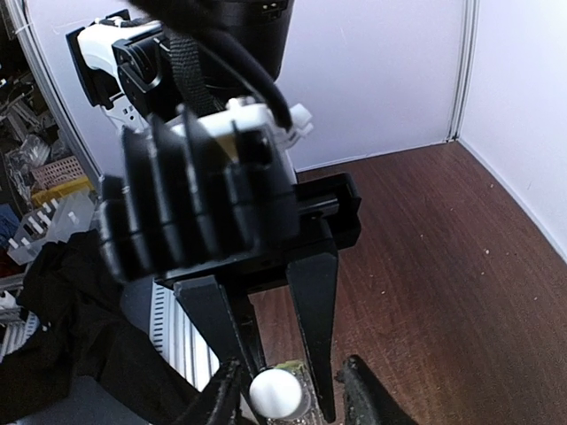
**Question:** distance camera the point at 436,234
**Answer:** 21.7in.

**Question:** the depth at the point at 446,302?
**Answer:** 17.6in.

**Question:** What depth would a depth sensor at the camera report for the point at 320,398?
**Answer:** 4.1in.

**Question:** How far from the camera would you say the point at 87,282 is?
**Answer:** 19.7in.

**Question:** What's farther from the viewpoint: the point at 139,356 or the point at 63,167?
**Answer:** The point at 63,167.

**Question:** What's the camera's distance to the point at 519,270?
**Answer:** 17.9in.

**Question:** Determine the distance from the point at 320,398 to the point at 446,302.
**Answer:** 17.2in.

